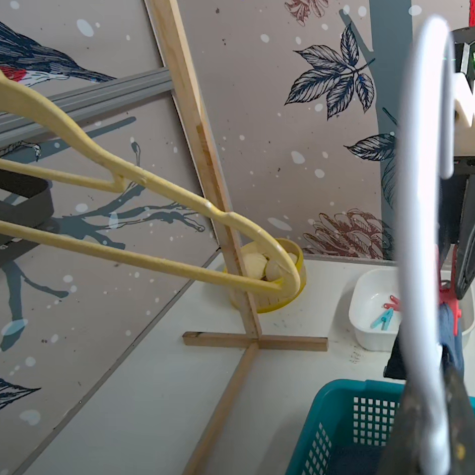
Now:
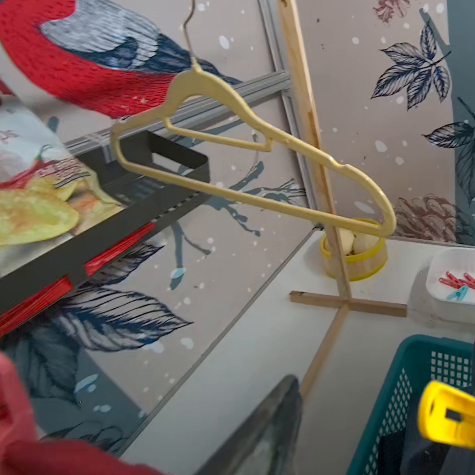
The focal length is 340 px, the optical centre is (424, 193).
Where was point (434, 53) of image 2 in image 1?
[357, 59]
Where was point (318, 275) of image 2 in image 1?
[221, 307]
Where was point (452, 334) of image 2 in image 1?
[377, 371]
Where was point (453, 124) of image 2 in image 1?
[378, 135]
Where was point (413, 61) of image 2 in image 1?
[333, 66]
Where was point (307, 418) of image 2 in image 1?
out of view
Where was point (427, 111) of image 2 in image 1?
[350, 121]
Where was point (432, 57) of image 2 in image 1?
[354, 63]
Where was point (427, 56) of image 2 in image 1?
[349, 62]
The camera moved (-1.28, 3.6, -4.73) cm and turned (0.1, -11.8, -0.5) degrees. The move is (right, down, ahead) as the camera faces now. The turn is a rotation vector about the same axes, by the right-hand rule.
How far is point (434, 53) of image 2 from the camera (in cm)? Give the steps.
In image 1: (357, 59)
Lens distortion: small, but non-square pixels can throw off triangulation
Estimated depth: about 76.5 cm
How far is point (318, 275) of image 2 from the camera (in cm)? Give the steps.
In image 1: (221, 307)
Lens distortion: small, but non-square pixels can throw off triangulation
Estimated depth: about 84.2 cm
